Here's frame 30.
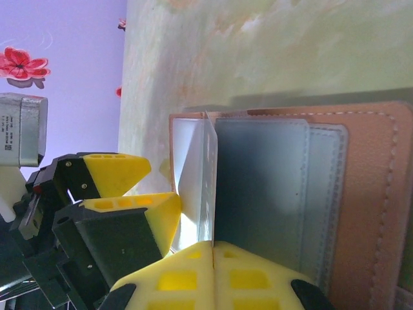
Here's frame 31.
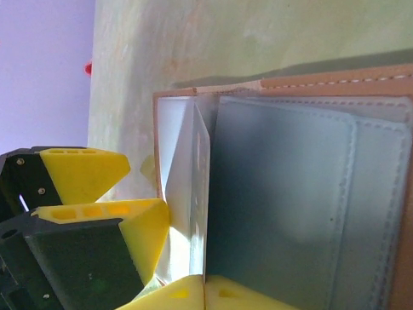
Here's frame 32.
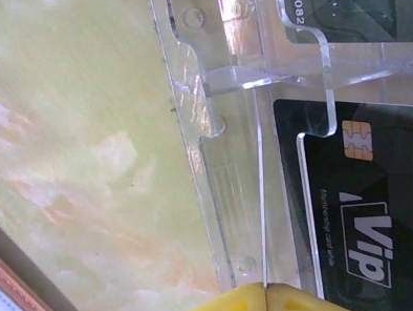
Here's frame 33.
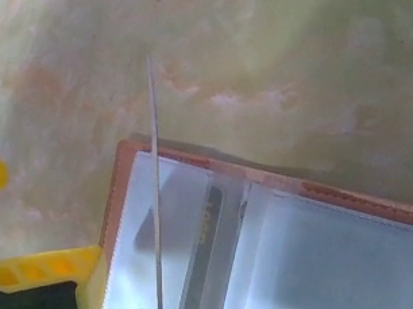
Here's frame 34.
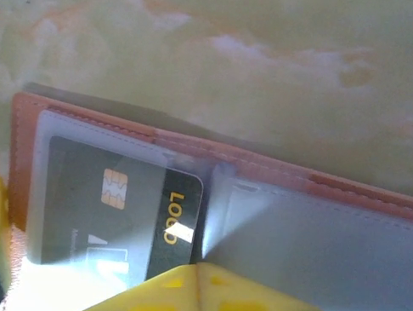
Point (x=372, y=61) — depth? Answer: Around 8.0 cm
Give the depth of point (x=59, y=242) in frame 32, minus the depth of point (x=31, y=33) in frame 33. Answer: -18.9 cm
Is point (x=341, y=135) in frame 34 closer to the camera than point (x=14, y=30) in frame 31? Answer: Yes
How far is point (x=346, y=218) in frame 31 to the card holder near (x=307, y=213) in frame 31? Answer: Around 1.2 cm
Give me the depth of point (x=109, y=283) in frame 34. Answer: Around 11.2 cm
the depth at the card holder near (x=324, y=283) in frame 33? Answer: Around 15.7 cm
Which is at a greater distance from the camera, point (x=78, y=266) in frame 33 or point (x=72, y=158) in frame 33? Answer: Point (x=72, y=158) in frame 33
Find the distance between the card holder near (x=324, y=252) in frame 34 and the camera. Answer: Around 8.8 cm
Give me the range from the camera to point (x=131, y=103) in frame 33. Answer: Around 24.8 cm
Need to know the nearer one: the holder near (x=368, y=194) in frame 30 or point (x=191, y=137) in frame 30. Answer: The holder near (x=368, y=194) in frame 30
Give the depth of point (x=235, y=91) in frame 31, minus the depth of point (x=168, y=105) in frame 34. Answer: 2.1 cm
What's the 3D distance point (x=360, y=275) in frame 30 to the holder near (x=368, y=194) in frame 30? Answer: Around 2.0 cm
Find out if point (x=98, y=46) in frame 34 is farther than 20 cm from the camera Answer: No
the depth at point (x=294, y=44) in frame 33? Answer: Around 18.6 cm
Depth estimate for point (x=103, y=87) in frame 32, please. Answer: Around 13.5 cm
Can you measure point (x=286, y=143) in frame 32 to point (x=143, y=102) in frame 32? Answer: Around 5.0 cm
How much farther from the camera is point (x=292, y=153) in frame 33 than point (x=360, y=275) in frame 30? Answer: 12.0 cm
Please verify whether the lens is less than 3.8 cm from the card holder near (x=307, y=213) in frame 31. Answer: No
